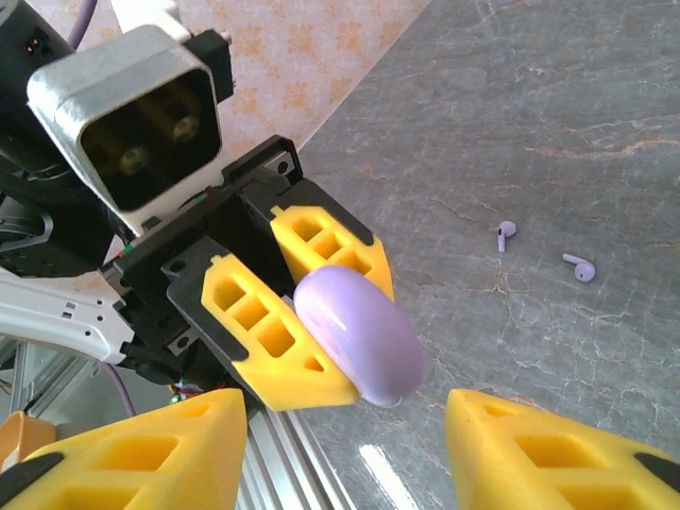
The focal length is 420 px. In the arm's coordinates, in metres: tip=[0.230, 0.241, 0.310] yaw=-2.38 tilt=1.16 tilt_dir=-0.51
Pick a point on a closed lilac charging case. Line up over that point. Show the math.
Closed lilac charging case: pixel (357, 335)
Going straight down, the gripper lands at: (574, 498)
Error right in the picture: about -0.006 m
Error up in the picture: about 0.025 m
Picture right, in the arm's axes = (cos(yaw), sin(yaw)) = (cos(-2.38), sin(-2.38)) = (-0.724, -0.690)
Picture up, in the arm's axes = (-sin(yaw), cos(yaw)) = (0.690, -0.724)
Move = error right * picture right + error up * picture up = -0.006 * (-0.724, -0.690) + 0.025 * (0.690, -0.724) = (0.022, -0.014) m
Goal = tip + move = (0.230, 0.241) + (0.022, -0.014) = (0.252, 0.227) m
Distance to move = sqrt(0.022^2 + (-0.014)^2) = 0.026 m
Lined up before the move (within 0.02 m)? 0.026 >= 0.02, so no
